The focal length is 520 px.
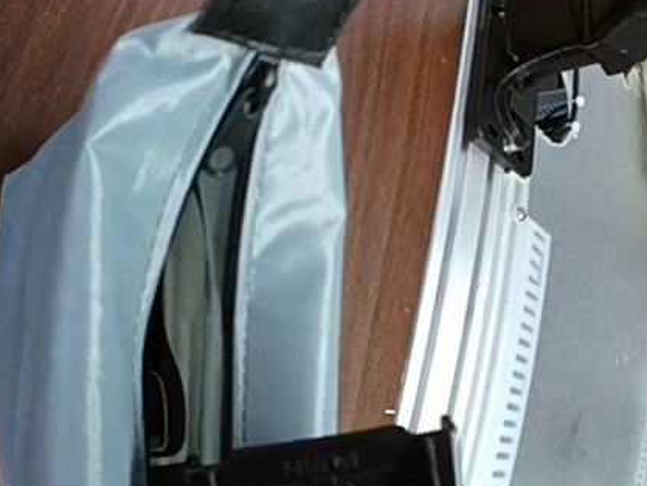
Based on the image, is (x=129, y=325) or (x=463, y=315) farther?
(x=463, y=315)

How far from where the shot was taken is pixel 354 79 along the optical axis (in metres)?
0.254

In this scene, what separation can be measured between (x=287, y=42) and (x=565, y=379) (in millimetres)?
369

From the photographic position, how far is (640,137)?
0.546 m

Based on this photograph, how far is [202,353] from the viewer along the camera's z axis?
0.107 m

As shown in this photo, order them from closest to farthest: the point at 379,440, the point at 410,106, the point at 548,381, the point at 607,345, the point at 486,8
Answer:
the point at 379,440 < the point at 410,106 < the point at 486,8 < the point at 548,381 < the point at 607,345

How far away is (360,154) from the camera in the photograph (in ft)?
0.830

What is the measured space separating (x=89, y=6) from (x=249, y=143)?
122 millimetres

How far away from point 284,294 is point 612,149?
19.01 inches

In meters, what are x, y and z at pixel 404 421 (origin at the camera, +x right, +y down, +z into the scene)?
(0.042, 0.093, 0.259)

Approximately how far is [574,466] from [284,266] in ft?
1.307

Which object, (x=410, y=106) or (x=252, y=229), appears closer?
(x=252, y=229)

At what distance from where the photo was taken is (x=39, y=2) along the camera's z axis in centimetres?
15.8

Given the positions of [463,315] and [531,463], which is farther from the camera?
[531,463]

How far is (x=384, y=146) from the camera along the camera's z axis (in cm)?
26.3

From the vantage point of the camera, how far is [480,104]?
0.307 metres

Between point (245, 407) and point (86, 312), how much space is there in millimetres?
42

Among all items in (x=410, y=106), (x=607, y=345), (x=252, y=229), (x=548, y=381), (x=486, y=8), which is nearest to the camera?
(x=252, y=229)

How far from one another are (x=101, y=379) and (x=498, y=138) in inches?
11.52

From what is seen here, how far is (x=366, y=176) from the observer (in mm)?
254

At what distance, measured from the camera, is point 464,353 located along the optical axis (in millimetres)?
292

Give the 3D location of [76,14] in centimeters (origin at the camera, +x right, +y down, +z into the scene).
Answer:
(-9.1, -8.6, 16.8)

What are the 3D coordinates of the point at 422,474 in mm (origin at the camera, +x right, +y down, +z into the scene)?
(16, 38, 80)
